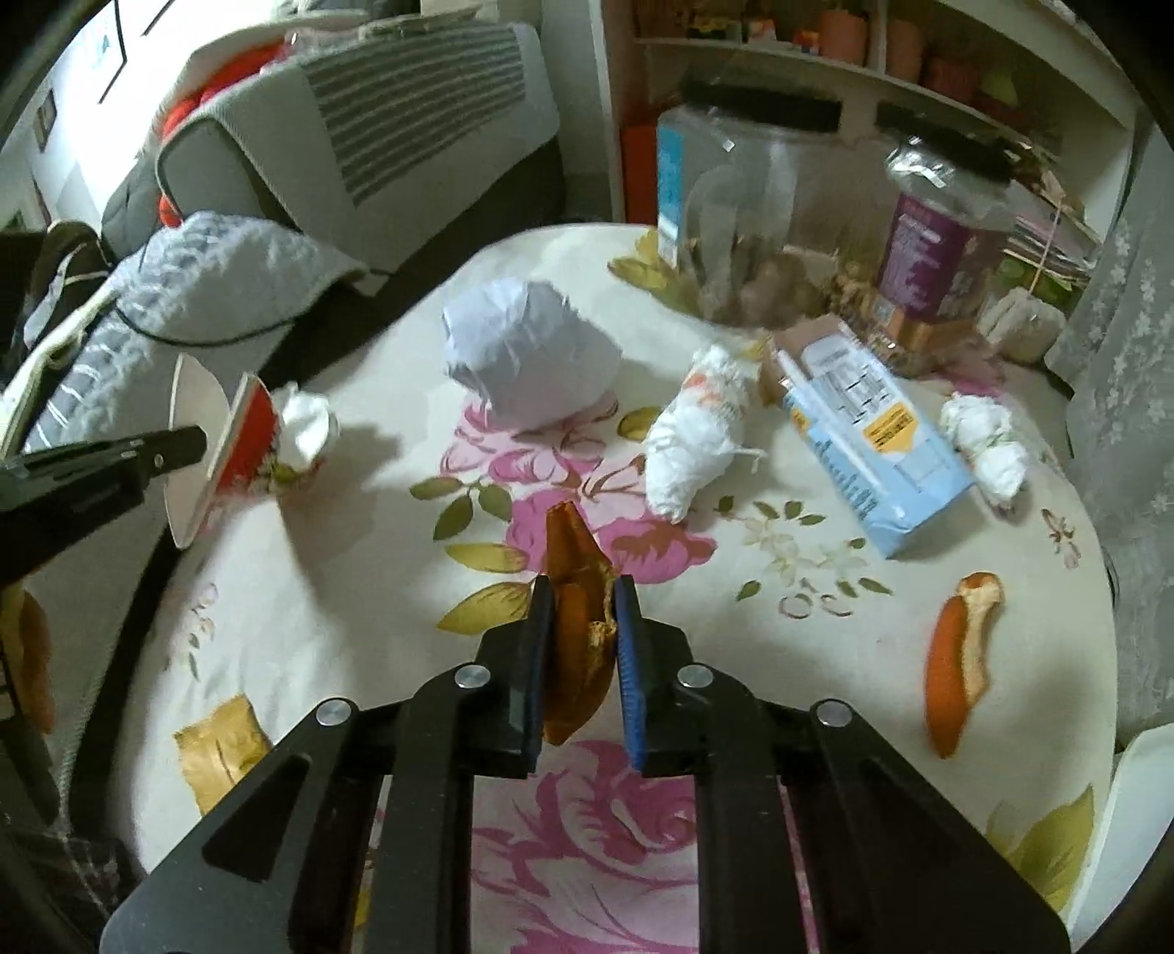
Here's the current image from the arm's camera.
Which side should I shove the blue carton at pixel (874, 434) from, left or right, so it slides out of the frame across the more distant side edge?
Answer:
Right.
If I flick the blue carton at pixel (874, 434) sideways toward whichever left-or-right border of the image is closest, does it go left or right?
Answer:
Right.
